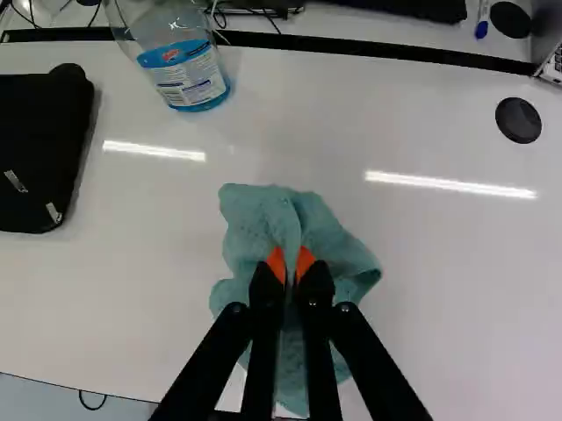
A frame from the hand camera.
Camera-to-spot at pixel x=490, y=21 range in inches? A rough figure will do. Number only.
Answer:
15
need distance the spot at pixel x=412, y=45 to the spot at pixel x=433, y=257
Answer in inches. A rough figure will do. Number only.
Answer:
15
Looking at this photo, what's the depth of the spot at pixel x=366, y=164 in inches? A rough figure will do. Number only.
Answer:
14
